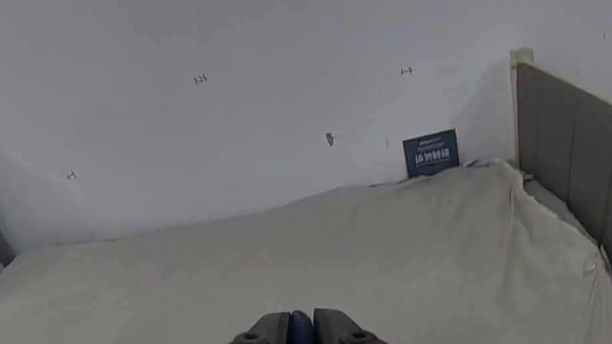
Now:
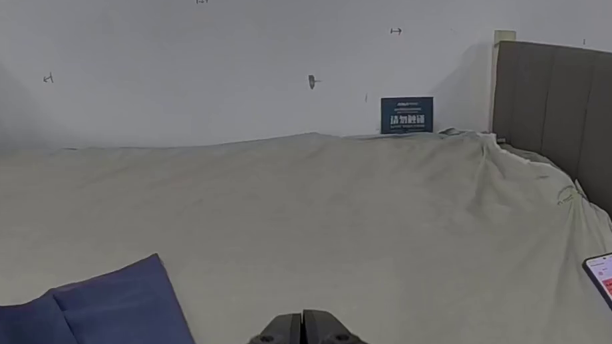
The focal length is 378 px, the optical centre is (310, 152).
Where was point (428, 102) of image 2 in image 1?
[450, 135]
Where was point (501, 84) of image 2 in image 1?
[523, 112]
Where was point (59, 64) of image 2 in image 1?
[78, 161]
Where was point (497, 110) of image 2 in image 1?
[521, 138]
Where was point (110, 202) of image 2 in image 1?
[168, 322]
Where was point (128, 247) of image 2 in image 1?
out of view
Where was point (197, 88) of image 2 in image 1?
[218, 164]
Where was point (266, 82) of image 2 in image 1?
[285, 147]
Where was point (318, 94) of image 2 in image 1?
[338, 149]
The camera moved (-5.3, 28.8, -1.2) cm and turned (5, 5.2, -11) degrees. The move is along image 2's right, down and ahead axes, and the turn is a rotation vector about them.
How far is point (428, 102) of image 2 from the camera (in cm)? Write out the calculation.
Match in image 1: (450, 135)
Lens distortion: too large to triangulate
Depth: about 120.8 cm
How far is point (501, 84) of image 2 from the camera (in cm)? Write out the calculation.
Match in image 1: (523, 112)
Lens distortion: too large to triangulate
Depth: about 103.7 cm
